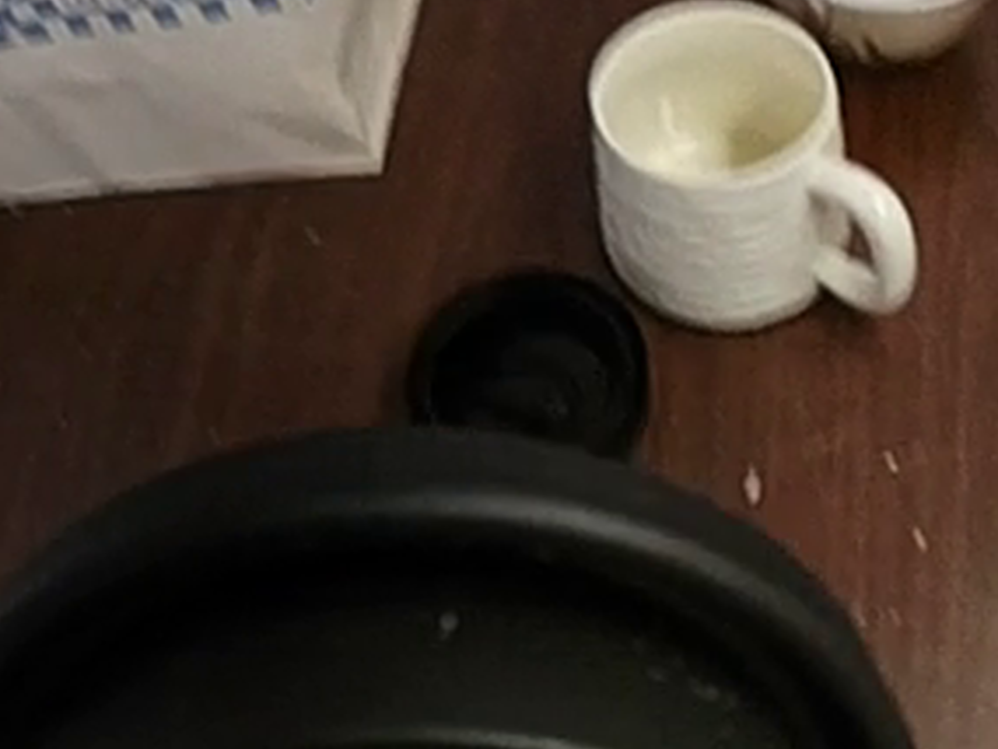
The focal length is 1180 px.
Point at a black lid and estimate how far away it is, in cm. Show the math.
Pixel: (537, 355)
Opposite edges: (425, 335), (646, 375)
Apparent span = sqrt((646 - 425)^2 + (375 - 335)^2) = 225 px
Physical span: about 8.4 cm
Distance from the camera = focal length * physical span / apparent span = 1180 * 8.4 / 225 = 44.1 cm
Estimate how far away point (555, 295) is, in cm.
43.7
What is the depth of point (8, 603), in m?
0.082
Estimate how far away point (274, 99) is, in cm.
50.7
